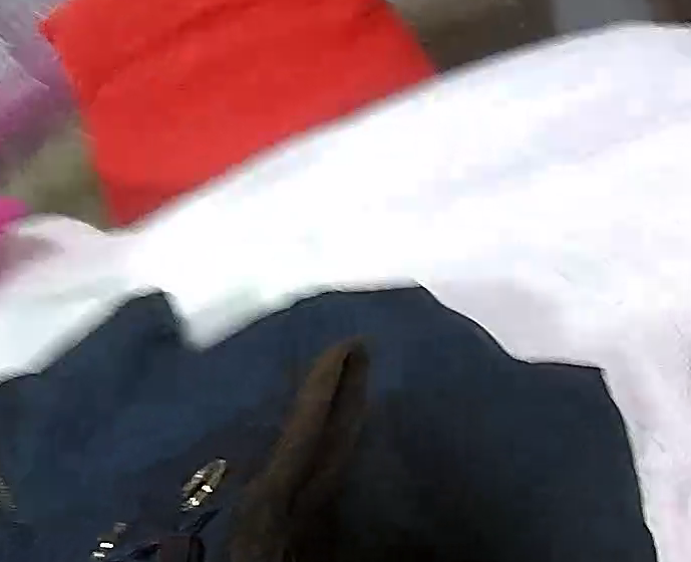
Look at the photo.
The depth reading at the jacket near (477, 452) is 17 cm.
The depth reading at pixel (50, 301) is 50 cm.
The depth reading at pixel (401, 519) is 16 cm.
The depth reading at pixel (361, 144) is 50 cm.
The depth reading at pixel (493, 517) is 15 cm.
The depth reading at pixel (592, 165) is 34 cm.
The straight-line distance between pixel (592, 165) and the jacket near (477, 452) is 24 cm.
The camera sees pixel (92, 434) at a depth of 27 cm.
